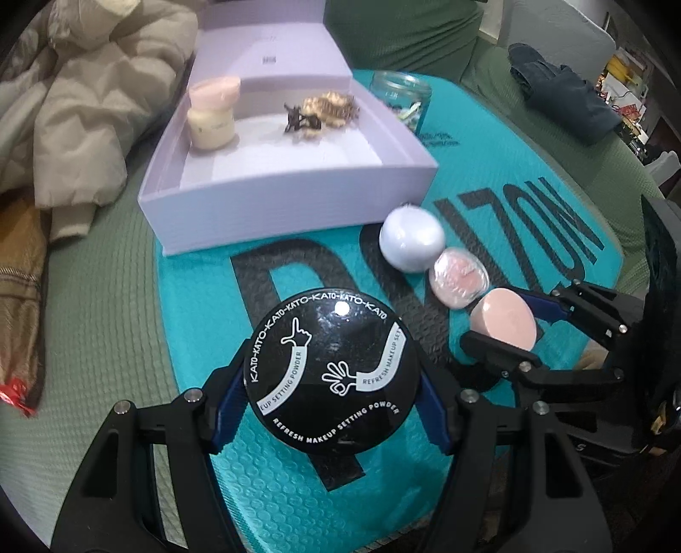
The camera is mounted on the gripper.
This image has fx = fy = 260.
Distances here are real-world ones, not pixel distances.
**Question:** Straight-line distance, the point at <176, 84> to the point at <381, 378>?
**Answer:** 40.1 centimetres

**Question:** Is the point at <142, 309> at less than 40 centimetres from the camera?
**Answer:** yes

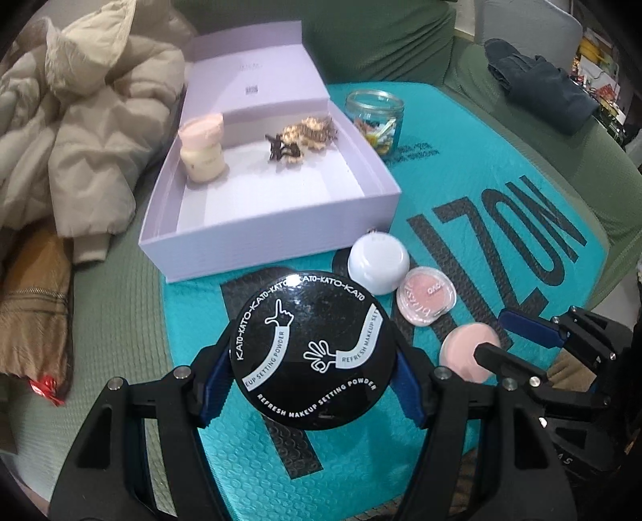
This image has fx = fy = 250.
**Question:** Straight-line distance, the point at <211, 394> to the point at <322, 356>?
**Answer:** 4.3 centimetres

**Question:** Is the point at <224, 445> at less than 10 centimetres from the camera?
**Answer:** no

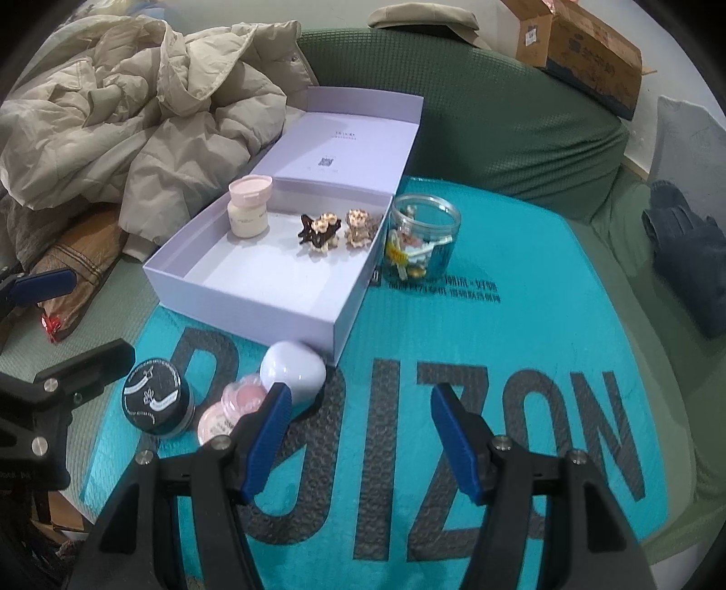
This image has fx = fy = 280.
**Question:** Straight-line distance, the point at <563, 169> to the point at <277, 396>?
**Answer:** 71.3 centimetres

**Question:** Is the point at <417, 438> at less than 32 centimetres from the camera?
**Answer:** yes

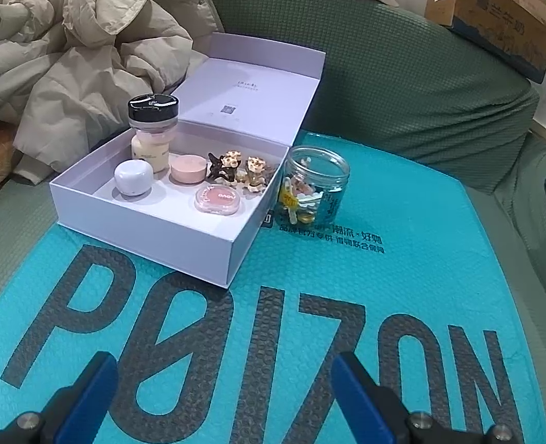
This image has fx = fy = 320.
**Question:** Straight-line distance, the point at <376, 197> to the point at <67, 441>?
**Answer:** 48.8 centimetres

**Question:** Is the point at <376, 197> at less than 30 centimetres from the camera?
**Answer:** no

